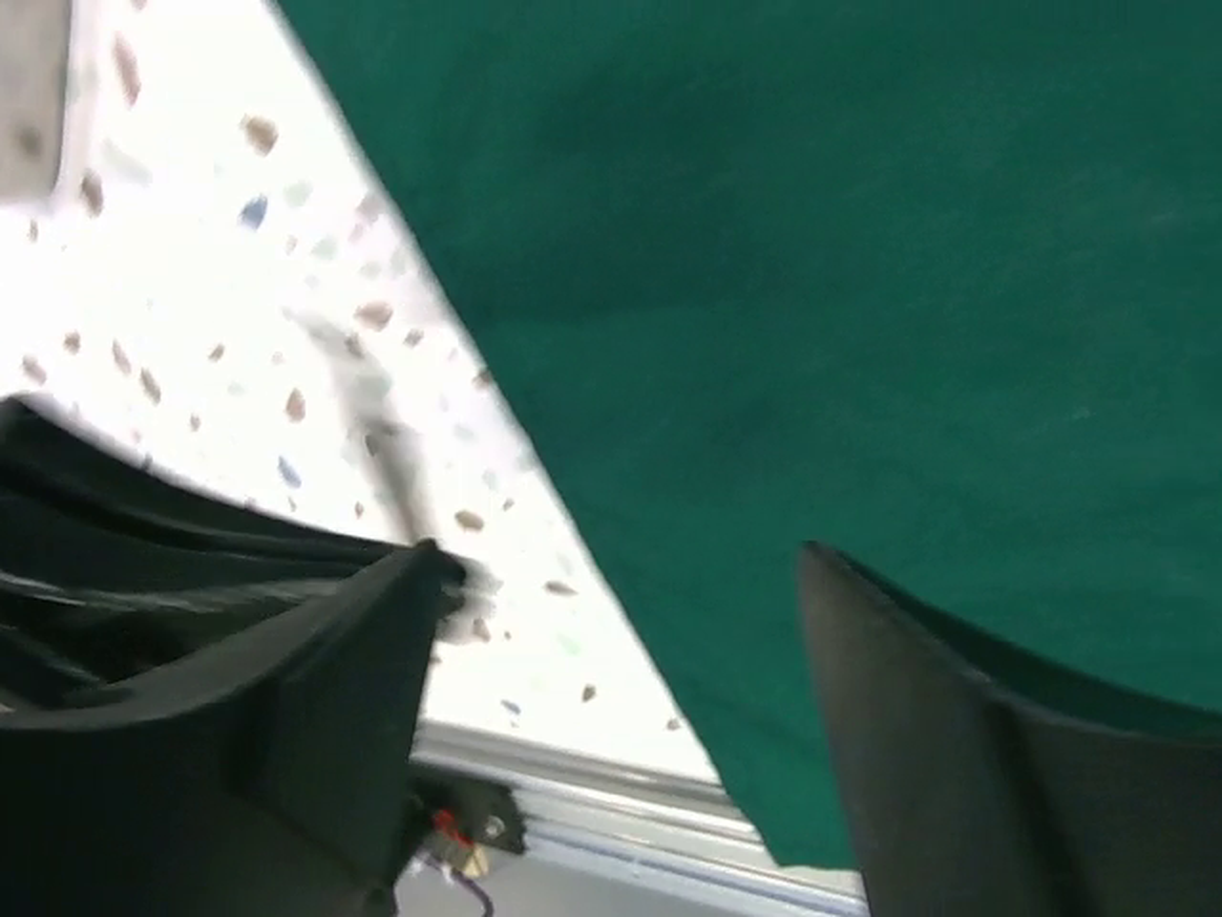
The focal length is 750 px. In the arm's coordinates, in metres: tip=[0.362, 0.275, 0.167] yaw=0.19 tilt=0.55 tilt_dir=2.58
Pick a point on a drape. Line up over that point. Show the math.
Drape: at (862, 249)
Where the gripper would land: (794, 330)
Offset right in the image ~ 0.019 m
Offset up in the image ~ 0.031 m
Image right, in the arm's axes = (cos(yaw), sin(yaw)) = (cos(0.19), sin(0.19)) = (0.982, 0.189)
Image up, in the arm's axes = (-sin(yaw), cos(yaw)) = (-0.189, 0.982)
Move = offset right * image right + offset up * image up = 0.019 * (0.982, 0.189) + 0.031 * (-0.189, 0.982) = (0.013, 0.034) m
Goal = tip + move = (0.362, 0.275) + (0.013, 0.034) = (0.375, 0.309) m
Length of the move = sqrt(0.013**2 + 0.034**2) = 0.036 m
Lined up before the move (within 0.02 m)? 0.036 >= 0.02, so no
